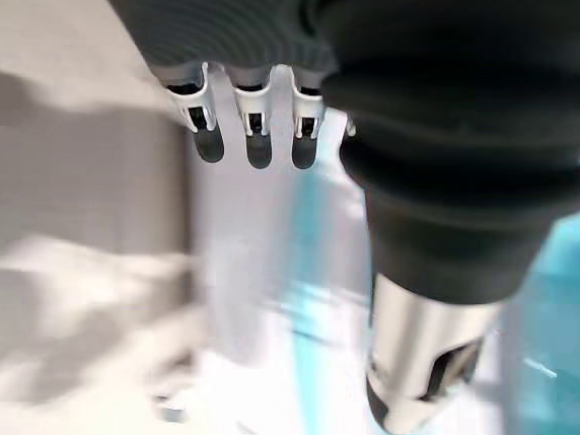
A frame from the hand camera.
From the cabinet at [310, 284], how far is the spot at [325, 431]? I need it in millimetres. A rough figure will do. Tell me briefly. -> I get 174 mm.
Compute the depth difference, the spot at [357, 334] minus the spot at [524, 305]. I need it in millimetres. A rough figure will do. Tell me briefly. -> Looks like 74 mm.
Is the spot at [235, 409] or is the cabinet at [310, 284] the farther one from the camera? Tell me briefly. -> The spot at [235, 409] is further.
